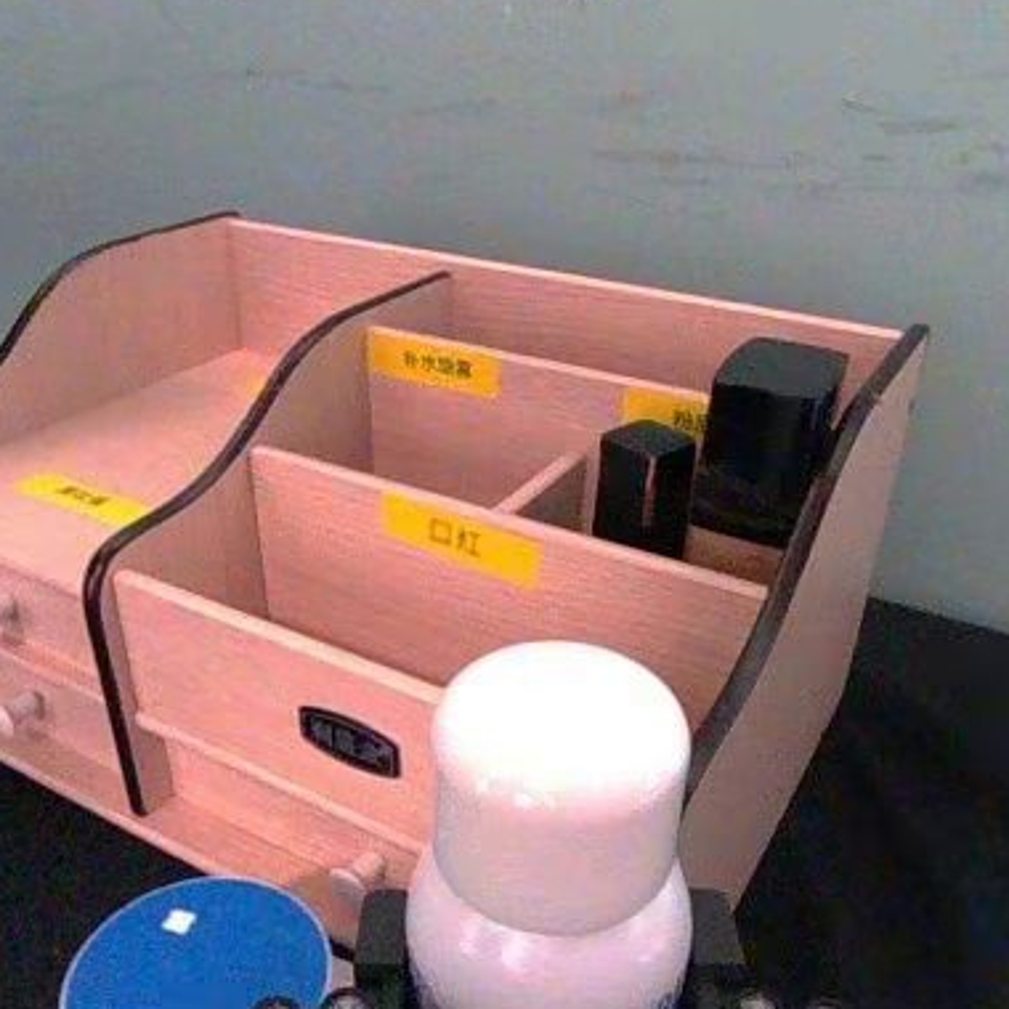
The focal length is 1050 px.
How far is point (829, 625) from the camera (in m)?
0.298
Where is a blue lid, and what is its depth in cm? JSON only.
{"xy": [168, 978], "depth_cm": 21.1}
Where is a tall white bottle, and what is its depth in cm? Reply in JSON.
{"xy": [545, 898], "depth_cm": 12.9}
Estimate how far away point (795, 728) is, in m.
0.299
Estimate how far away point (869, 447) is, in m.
0.267
